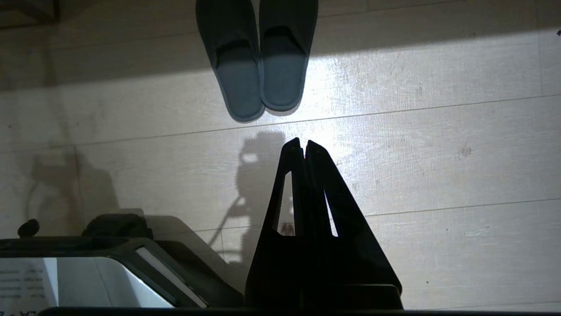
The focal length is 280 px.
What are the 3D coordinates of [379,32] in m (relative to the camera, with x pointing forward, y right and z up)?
(0.539, 0.186, 0.240)

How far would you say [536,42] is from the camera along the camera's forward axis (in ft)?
1.729

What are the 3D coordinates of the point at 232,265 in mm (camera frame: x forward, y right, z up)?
(568, -100, -216)

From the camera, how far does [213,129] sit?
0.562 meters

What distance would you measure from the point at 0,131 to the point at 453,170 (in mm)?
917

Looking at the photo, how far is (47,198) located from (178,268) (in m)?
0.398

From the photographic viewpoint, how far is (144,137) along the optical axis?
1.864 ft

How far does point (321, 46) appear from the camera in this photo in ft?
1.790

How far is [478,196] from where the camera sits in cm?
54.3

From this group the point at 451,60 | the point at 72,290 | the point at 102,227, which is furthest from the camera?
the point at 451,60

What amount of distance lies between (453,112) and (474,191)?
15.7cm

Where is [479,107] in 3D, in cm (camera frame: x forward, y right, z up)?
(53.6, 37.7, 9.7)

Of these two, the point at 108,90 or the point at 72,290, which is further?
the point at 108,90

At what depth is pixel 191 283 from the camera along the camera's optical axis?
1.267ft

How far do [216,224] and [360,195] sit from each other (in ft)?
0.953

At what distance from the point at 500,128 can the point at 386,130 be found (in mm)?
215

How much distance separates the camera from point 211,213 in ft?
1.858

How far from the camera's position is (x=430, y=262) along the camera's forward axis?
0.551m

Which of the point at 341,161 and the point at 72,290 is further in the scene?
the point at 341,161

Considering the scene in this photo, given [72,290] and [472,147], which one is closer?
[72,290]

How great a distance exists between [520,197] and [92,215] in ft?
2.792

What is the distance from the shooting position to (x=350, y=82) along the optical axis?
1.791 ft

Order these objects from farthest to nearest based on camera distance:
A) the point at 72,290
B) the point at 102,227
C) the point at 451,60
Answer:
the point at 451,60, the point at 102,227, the point at 72,290
